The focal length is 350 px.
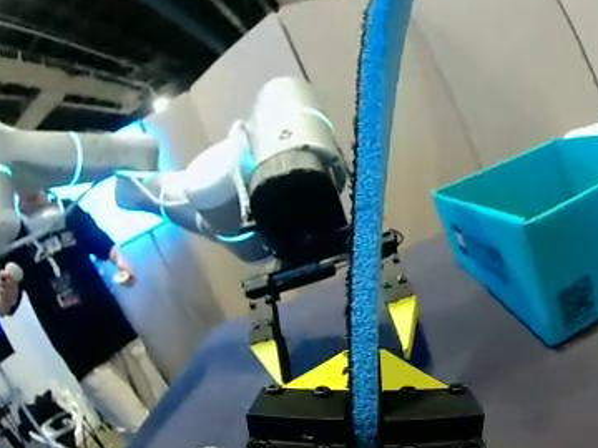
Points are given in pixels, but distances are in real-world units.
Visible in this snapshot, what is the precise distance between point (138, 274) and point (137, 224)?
1.112 ft

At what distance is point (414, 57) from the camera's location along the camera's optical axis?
1586 mm

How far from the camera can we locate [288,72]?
158.9 cm

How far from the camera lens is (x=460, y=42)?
1.496 m

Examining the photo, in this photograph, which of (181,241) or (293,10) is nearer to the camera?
(293,10)

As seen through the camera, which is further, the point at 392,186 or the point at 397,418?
the point at 392,186

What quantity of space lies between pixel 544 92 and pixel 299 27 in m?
1.286

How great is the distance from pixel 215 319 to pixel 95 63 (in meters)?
5.194

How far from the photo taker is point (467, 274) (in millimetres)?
532

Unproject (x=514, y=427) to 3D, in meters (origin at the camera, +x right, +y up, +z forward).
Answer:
(0.166, -0.170, 0.210)

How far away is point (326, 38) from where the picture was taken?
1551 mm

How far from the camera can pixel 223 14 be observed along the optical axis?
5.192 metres

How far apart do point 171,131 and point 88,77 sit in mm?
4574

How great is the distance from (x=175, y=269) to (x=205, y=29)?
4875 millimetres

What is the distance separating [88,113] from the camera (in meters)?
5.747

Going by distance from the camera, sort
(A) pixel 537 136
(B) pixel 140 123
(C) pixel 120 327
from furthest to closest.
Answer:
(B) pixel 140 123
(A) pixel 537 136
(C) pixel 120 327

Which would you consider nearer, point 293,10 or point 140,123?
point 293,10

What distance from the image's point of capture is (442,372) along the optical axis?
334 mm

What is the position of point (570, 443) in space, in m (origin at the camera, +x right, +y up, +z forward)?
(0.187, -0.165, 0.158)

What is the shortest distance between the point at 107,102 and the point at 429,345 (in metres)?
7.079

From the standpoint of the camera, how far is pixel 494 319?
0.373 meters

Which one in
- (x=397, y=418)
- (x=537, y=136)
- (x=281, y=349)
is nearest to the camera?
(x=397, y=418)

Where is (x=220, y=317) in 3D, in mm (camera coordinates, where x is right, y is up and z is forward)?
(-519, -590, 2151)
